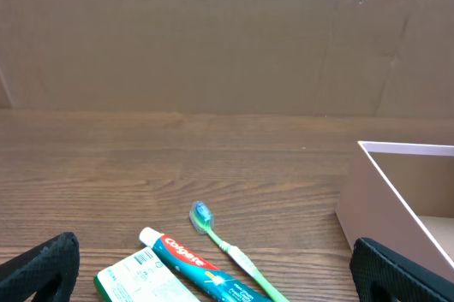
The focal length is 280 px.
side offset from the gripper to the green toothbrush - Left: 1.6 cm.
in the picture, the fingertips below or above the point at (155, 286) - Above.
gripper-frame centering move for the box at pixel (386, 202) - Right: 15.1 cm, then down: 7.8 cm.
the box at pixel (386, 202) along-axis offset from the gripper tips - 12.9 cm.
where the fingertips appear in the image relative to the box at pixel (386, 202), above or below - Below.
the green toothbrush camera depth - 31.9 cm.
